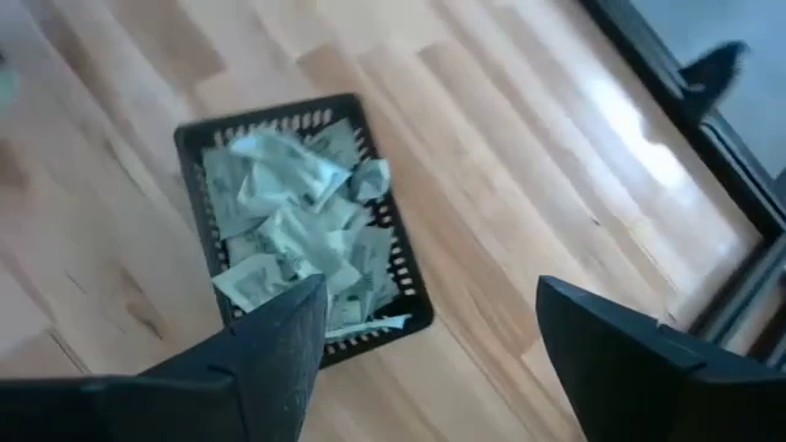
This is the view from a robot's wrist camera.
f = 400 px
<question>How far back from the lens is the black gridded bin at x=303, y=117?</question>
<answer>252mm</answer>
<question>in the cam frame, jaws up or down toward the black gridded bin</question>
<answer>Up</answer>
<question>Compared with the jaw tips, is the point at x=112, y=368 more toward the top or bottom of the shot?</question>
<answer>Bottom</answer>
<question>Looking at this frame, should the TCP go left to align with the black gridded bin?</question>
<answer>Yes</answer>
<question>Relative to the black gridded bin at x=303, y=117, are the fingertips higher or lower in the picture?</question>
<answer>Lower</answer>
